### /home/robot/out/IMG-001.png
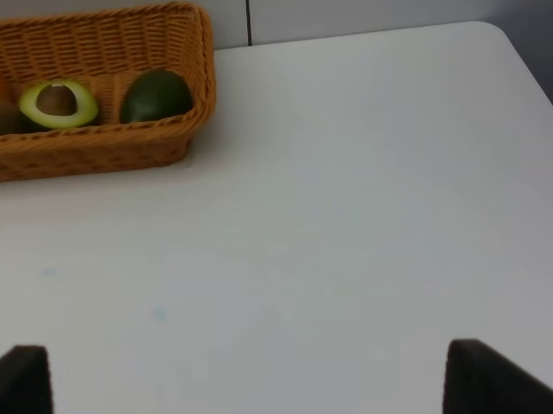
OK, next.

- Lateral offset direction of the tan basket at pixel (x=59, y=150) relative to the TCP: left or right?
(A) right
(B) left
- B
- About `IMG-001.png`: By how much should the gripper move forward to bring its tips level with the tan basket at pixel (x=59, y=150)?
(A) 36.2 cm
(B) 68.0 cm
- A
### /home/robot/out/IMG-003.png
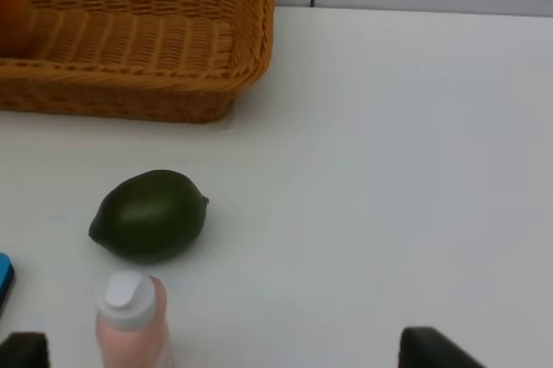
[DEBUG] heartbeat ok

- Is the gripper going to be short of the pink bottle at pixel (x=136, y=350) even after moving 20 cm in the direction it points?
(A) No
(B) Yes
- A
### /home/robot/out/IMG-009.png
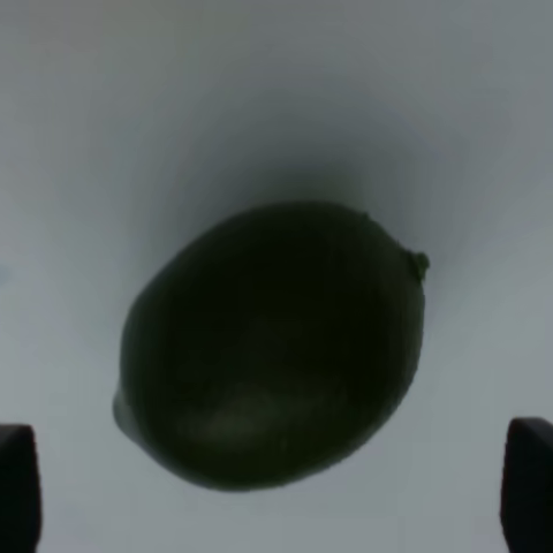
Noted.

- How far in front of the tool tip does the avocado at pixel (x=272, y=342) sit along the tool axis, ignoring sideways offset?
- 2.6 cm
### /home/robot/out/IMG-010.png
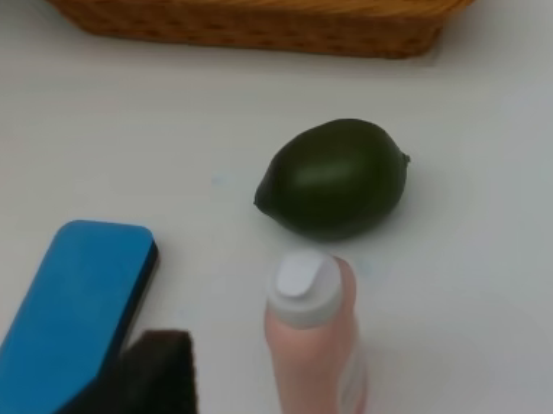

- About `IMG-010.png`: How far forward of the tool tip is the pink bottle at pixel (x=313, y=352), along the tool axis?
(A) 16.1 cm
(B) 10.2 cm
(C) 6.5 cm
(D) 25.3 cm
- A
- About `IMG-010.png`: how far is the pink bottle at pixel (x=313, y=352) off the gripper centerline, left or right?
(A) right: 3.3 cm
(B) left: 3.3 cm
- B
